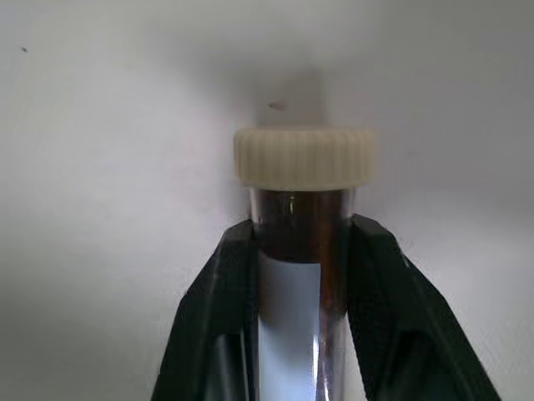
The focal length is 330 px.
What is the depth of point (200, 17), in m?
0.09
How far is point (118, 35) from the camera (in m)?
0.10
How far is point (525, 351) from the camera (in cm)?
11.6
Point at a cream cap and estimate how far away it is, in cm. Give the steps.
Position in the image: (302, 159)
Opposite edges: (303, 127), (303, 190)
Span in pixels = 190 - 127 = 63 px
Actual span ≈ 1.3 cm
Distance = focal length * actual span / span in pixels = 330 * 1.3 / 63 = 6.8 cm
